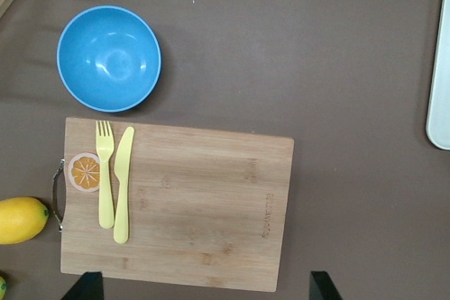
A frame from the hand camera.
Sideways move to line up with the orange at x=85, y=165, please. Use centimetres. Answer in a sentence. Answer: The lateral shift required before the jaws line up with the orange at x=85, y=165 is 19.6cm to the left.
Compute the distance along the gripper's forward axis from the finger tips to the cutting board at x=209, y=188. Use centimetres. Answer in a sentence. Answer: The remaining forward travel before the fingers are even with the cutting board is 34.3cm.
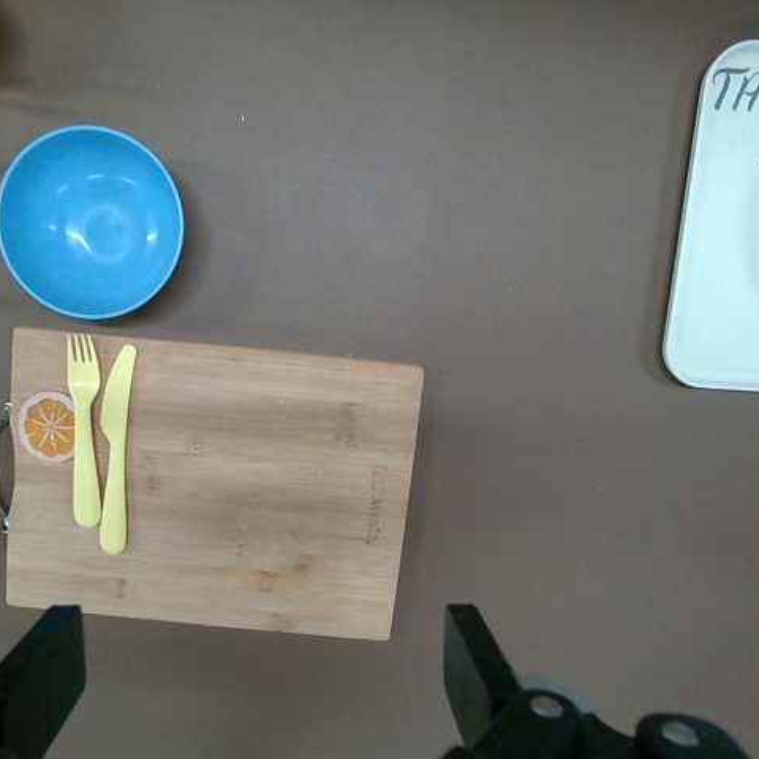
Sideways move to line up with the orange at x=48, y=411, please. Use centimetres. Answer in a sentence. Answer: The lateral shift required before the jaws line up with the orange at x=48, y=411 is 19.4cm to the left.
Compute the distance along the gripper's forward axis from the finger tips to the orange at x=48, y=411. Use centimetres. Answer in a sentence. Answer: The remaining forward travel before the fingers are even with the orange at x=48, y=411 is 32.4cm.
